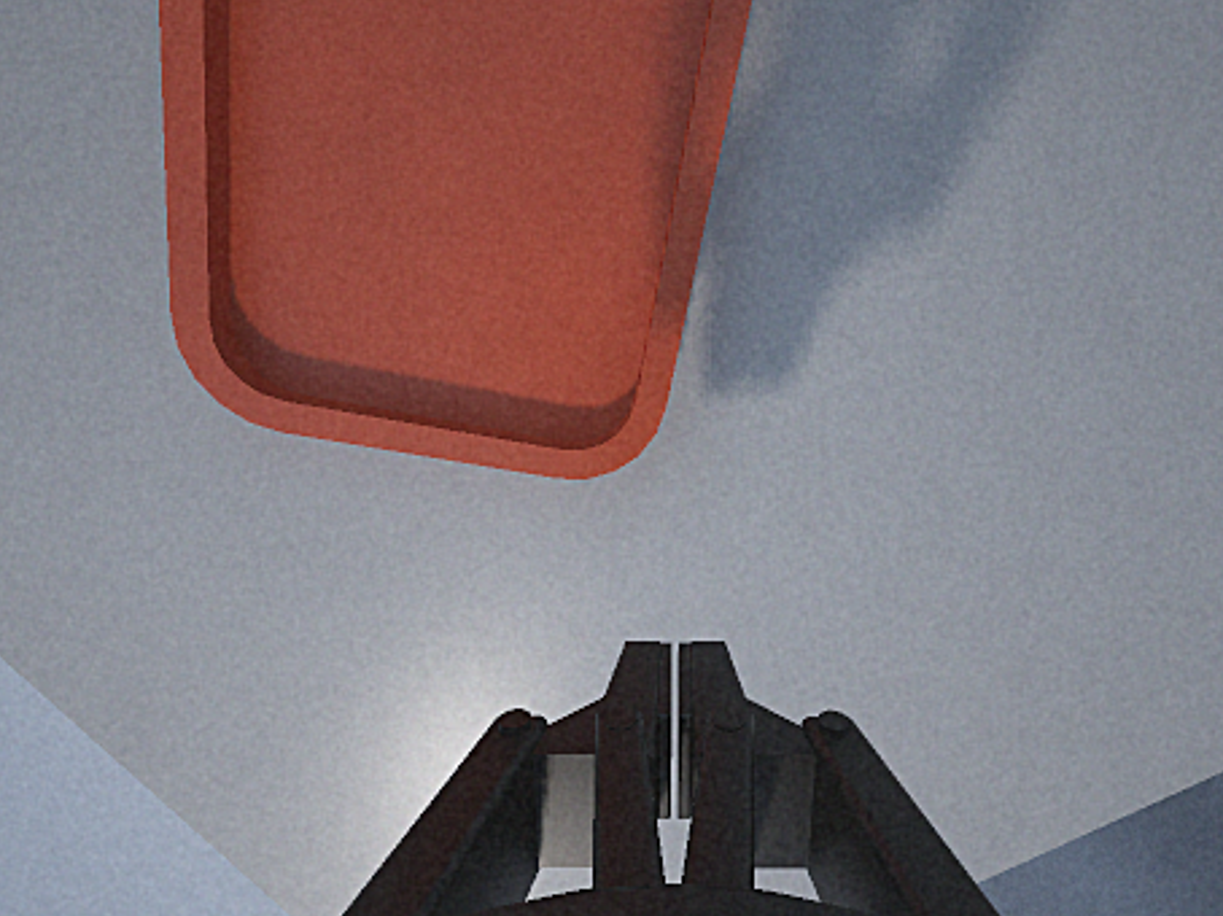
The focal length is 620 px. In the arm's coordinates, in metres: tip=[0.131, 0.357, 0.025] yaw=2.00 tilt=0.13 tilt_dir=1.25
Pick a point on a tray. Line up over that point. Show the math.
Tray: pixel (445, 198)
Going straight down, the gripper lands at: (657, 566)
Gap right in the picture ≈ -0.045 m
Gap up in the picture ≈ 0.090 m
Picture right, in the arm's axes = (cos(yaw), sin(yaw)) = (cos(2.00), sin(2.00)) = (-0.416, 0.909)
Picture up, in the arm's axes = (-sin(yaw), cos(yaw)) = (-0.909, -0.416)
Move = gap right × picture right + gap up × picture up = -0.045 × (-0.416, 0.909) + 0.090 × (-0.909, -0.416) = (-0.063, -0.078) m
New position = tip + move = (0.131, 0.357) + (-0.063, -0.078) = (0.068, 0.279) m
Distance to move = √((-0.063)² + (-0.078)²) = 0.100 m
Already lined up (within 0.02 m)? 0.100 ≥ 0.02, so no
